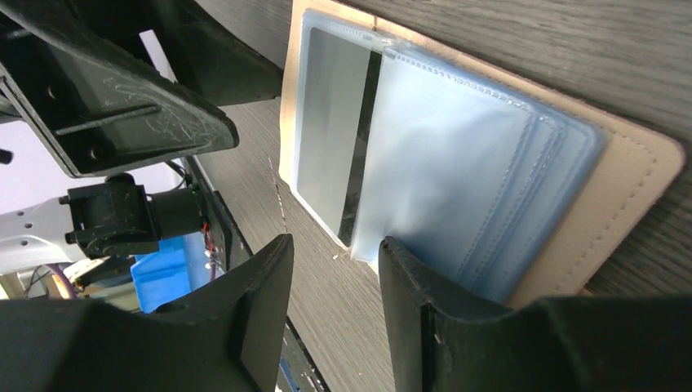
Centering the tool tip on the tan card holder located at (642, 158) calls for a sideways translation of 0.063 m to the right.
